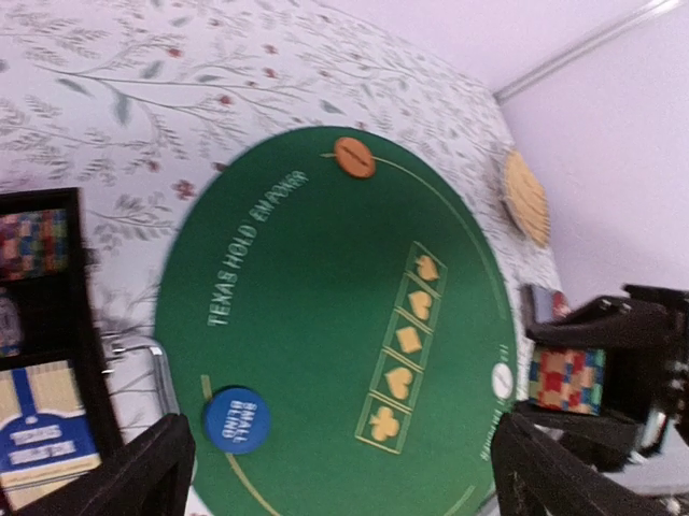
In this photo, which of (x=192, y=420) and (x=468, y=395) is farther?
(x=468, y=395)

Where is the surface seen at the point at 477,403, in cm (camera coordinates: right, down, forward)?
(16.4, 18.3, 40.0)

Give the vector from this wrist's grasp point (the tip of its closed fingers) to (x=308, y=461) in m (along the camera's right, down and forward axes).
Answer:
(-0.027, 0.112, 0.163)

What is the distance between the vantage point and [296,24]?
40.9 centimetres

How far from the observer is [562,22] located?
1.814ft

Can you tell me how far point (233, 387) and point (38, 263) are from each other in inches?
6.09

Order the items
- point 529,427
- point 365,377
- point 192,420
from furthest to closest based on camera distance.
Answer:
point 365,377
point 192,420
point 529,427

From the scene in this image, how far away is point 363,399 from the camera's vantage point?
306 mm

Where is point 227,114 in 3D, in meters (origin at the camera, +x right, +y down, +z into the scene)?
(-0.105, -0.128, 0.309)

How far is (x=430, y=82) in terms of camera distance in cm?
57.8

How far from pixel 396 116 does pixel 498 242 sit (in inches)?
9.95

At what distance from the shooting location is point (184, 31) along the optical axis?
0.30 meters

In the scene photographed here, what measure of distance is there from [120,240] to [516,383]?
0.51 metres

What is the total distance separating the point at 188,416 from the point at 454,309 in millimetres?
318

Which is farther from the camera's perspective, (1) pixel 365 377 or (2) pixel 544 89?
(2) pixel 544 89

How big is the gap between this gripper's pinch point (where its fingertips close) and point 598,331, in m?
0.14

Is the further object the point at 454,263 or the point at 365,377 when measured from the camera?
the point at 454,263

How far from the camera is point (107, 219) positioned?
22.2 cm

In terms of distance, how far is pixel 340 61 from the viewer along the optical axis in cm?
43.8

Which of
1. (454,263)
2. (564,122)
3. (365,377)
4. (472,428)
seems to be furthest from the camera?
(564,122)

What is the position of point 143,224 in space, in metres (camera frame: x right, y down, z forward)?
(-0.143, -0.021, 0.238)

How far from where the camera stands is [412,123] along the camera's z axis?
0.49 meters

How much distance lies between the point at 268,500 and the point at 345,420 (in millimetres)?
94

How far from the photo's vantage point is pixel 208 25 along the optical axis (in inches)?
12.72

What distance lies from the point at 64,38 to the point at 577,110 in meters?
0.91

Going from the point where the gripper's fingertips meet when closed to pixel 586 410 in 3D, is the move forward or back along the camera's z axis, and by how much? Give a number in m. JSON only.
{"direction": "forward", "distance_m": 0.055}

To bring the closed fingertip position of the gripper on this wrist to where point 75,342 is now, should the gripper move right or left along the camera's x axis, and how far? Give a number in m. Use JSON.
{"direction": "left", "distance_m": 0.150}
